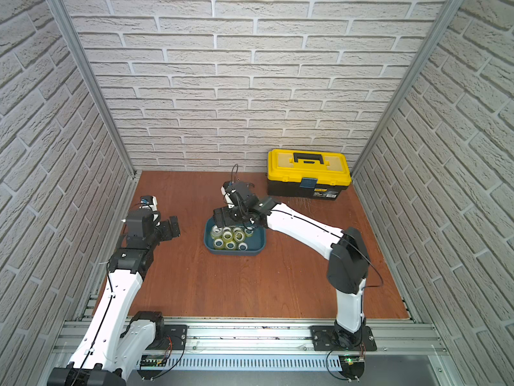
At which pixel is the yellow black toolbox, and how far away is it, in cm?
(322, 175), 100.4 cm
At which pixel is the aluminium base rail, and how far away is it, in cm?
(270, 340), 76.9 cm
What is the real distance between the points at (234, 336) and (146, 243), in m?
0.461
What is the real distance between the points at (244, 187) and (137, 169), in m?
0.810
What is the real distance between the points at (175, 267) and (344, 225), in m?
0.744
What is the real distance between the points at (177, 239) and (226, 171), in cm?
45.7
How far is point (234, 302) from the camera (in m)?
0.831
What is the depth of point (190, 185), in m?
1.178
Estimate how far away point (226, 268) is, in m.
0.913
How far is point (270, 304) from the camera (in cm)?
82.9
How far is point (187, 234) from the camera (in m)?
1.002
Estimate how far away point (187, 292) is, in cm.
85.2
